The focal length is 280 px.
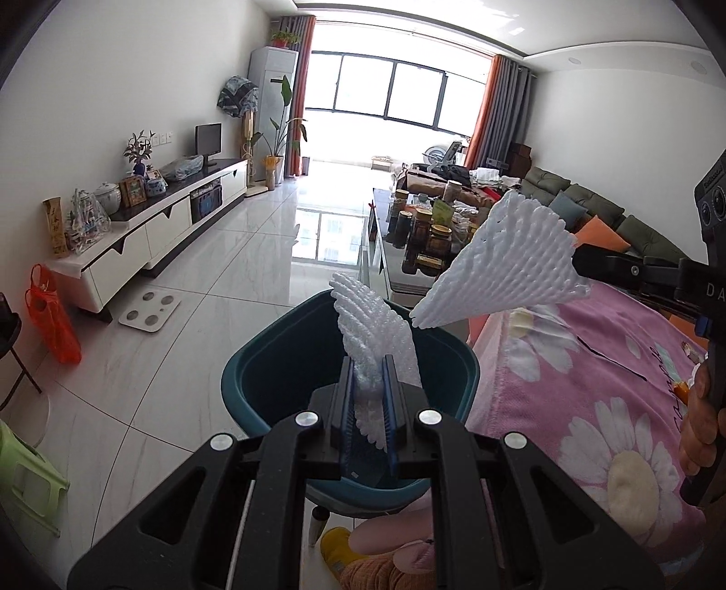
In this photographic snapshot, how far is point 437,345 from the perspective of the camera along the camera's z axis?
0.994 ft

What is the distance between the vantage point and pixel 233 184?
2187 millimetres

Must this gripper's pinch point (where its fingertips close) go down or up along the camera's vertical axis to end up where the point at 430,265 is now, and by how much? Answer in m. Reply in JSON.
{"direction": "up", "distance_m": 0.135}

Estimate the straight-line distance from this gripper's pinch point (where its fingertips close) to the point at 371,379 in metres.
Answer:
0.01

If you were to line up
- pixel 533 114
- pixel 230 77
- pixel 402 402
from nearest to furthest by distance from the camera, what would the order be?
pixel 402 402 < pixel 230 77 < pixel 533 114

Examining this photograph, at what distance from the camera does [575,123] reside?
2004 millimetres

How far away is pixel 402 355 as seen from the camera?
139 mm

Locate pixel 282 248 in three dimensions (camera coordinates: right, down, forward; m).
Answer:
(-0.586, -0.303, 1.853)

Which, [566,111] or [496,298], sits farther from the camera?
[566,111]

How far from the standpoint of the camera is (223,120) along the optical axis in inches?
87.72

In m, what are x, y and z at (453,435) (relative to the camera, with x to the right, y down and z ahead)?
(0.024, 0.040, 0.068)

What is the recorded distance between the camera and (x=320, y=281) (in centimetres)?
161.1

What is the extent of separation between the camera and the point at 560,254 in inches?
5.20

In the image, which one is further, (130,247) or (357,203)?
(357,203)

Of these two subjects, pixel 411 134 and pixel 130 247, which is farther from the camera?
pixel 411 134

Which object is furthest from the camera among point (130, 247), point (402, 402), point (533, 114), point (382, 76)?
point (382, 76)

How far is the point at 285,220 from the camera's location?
7.421ft

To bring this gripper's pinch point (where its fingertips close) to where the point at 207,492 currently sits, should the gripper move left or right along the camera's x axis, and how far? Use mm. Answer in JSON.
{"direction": "left", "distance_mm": 37}

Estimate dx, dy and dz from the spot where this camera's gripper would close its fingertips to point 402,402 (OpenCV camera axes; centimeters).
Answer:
(1.2, 0.3, -4.1)

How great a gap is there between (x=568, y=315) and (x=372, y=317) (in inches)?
10.32

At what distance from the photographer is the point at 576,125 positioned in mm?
1991

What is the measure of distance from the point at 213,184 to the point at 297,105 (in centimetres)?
187.5

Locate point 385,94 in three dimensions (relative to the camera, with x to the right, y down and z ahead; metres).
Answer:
(0.299, -3.446, 3.973)

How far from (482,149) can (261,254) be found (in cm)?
316.7

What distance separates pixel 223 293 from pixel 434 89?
15.729 ft

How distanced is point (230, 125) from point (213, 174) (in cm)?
111.5

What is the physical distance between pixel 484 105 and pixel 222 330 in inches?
152.75
